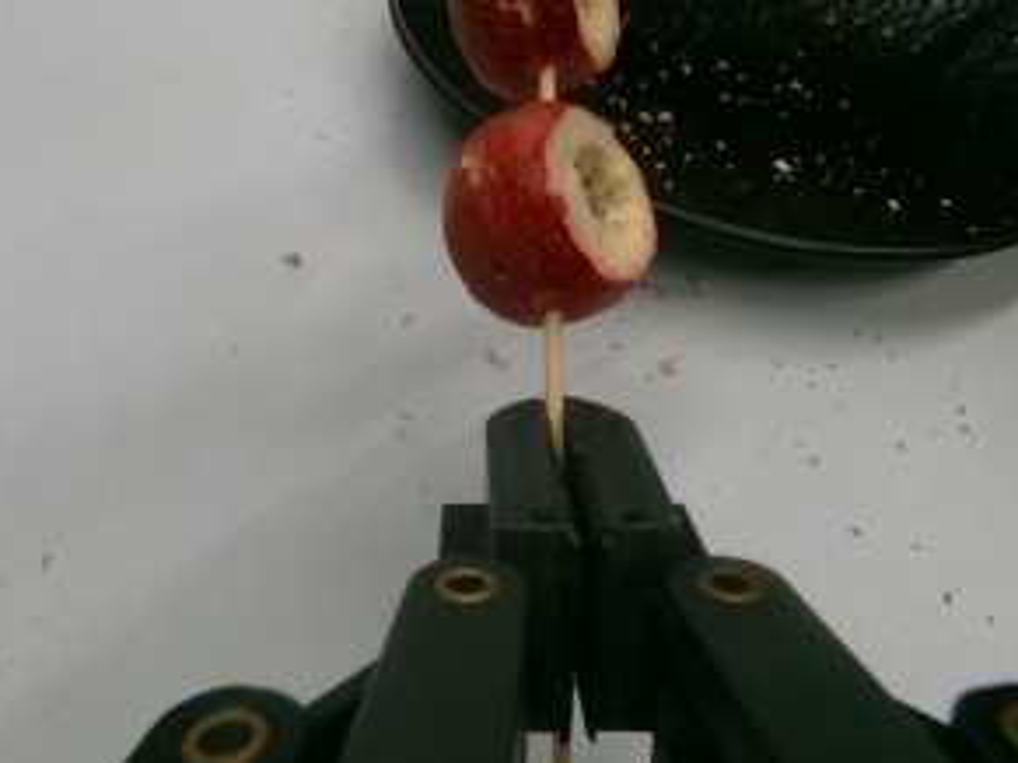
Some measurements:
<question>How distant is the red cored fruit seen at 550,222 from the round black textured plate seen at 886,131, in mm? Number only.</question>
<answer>184</answer>
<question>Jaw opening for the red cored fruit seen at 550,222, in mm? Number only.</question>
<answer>24</answer>
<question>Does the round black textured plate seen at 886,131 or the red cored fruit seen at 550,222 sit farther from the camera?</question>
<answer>round black textured plate</answer>
